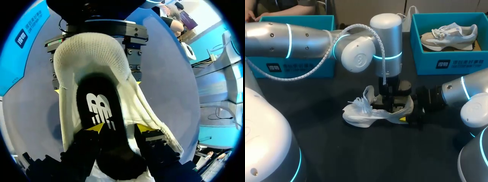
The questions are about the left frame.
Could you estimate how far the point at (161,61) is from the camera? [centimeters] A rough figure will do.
20 cm
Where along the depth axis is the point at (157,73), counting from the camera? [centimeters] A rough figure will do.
19 cm
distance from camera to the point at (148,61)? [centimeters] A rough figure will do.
18 cm
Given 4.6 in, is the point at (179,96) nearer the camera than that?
nope
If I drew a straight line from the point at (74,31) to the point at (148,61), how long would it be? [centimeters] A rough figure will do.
18 cm
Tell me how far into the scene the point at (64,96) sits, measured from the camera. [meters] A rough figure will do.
0.06 m
